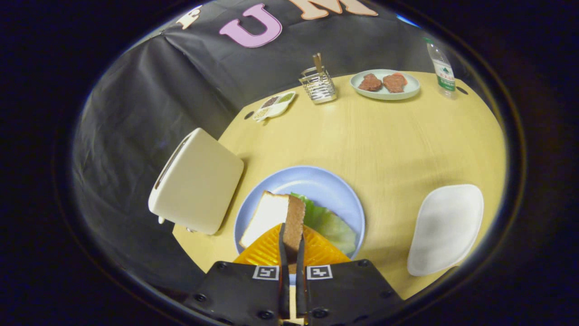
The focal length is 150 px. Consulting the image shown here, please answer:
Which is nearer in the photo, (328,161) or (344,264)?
(344,264)

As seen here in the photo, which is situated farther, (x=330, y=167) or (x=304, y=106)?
(x=304, y=106)

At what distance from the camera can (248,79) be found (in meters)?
0.646

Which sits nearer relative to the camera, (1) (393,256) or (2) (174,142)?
(1) (393,256)

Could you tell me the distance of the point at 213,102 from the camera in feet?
2.279

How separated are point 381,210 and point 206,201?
12.18 inches

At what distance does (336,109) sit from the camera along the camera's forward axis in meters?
0.344

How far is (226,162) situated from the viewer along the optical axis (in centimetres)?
31.3

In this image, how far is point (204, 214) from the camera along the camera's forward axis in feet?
0.804

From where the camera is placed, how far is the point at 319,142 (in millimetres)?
304

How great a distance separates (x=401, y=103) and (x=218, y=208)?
50.2cm

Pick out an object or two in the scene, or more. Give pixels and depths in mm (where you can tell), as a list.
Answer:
- blue plate [316,181]: 232 mm
- leafy greens [329,224]: 175 mm
- wooden table [398,140]: 216 mm
- toaster [197,182]: 241 mm
- white tray [445,228]
- pale plate [385,84]: 284 mm

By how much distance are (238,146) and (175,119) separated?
45.4 centimetres

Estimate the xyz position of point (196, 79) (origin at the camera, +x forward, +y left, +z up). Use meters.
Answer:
(0.556, 0.570, 0.595)

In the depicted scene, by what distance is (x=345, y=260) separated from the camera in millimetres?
77

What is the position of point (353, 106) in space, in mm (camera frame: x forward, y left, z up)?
(321, -149, 181)

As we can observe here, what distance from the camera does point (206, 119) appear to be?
2.214 feet

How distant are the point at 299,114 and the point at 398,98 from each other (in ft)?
0.921
